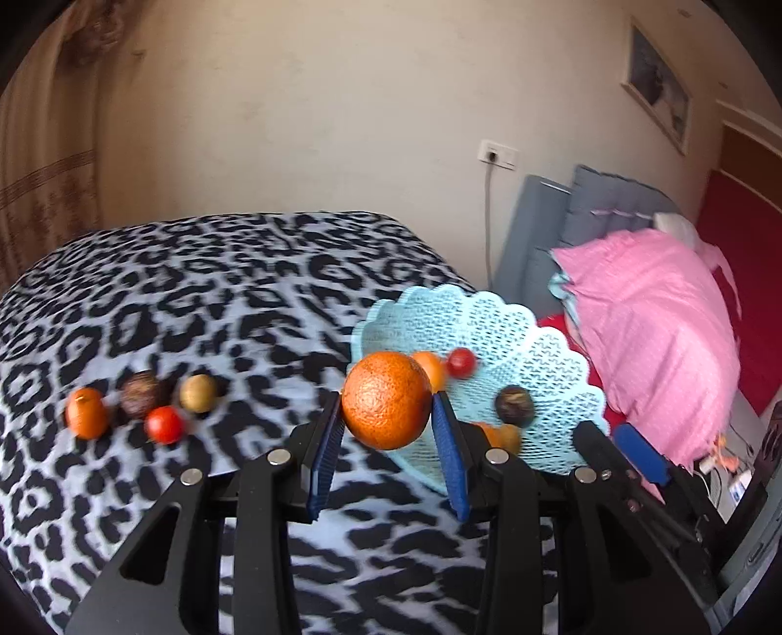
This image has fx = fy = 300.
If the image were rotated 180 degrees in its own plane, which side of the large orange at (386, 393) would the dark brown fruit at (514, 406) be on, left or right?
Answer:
left
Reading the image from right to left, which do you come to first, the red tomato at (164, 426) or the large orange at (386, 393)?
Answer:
the large orange
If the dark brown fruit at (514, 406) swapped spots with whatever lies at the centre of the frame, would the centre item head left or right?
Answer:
right
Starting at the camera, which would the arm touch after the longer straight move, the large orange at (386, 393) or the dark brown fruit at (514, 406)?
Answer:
the dark brown fruit
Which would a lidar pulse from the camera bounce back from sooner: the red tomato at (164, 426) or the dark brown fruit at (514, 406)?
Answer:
the red tomato
